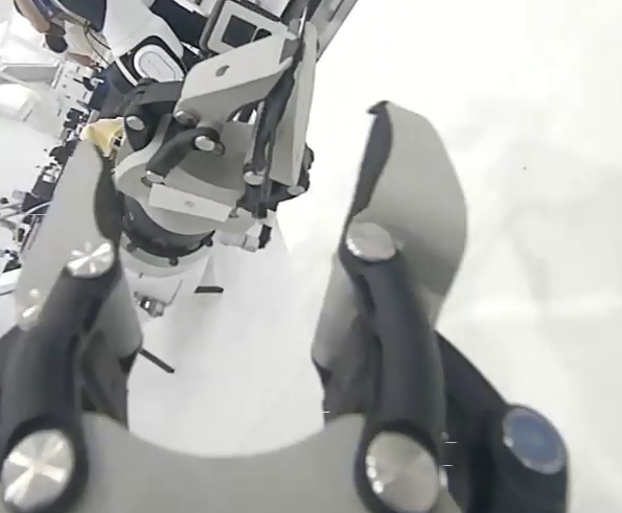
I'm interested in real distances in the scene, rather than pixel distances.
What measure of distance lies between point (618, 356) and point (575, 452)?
4.2 centimetres

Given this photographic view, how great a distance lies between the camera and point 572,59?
0.274m

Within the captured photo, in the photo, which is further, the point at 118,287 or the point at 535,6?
the point at 535,6

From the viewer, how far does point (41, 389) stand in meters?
0.067

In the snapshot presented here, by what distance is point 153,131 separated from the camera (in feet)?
0.592

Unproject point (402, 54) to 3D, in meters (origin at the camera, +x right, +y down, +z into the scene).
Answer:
(0.083, -0.182, 0.409)

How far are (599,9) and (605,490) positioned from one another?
0.764ft

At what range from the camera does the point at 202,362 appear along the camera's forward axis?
2263mm

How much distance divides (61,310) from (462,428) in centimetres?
6.4

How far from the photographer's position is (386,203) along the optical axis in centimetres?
9.6

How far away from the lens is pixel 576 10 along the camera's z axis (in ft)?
0.916

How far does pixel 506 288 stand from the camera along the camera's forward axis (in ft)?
0.898

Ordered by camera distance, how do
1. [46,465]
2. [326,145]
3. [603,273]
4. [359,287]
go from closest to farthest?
[46,465], [359,287], [603,273], [326,145]

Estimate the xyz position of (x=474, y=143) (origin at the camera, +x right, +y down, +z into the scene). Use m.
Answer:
(0.104, -0.077, 0.316)

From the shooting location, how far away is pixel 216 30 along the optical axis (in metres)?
0.243

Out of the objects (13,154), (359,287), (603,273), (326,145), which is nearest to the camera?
(359,287)

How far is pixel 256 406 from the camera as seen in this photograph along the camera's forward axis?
1.774 m

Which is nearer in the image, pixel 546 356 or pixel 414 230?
pixel 414 230

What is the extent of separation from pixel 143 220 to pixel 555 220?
0.683 feet

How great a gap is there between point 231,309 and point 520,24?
1.950m

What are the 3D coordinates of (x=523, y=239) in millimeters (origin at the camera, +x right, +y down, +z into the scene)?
(109, -14, 272)

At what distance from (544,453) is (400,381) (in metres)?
0.021
